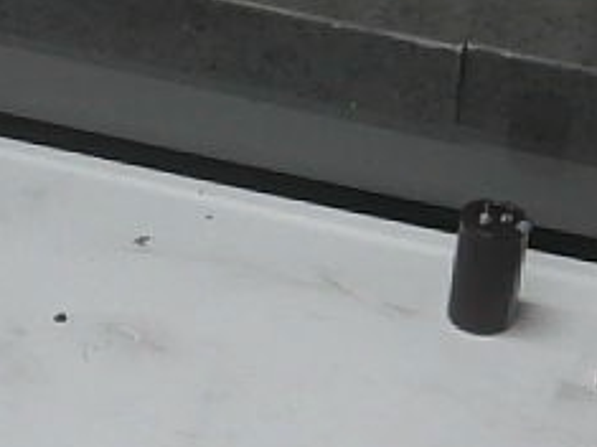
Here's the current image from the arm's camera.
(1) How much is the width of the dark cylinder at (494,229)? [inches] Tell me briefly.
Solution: Just about 1.1 inches.
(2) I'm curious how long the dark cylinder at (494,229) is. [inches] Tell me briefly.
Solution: 2.3 inches end to end.
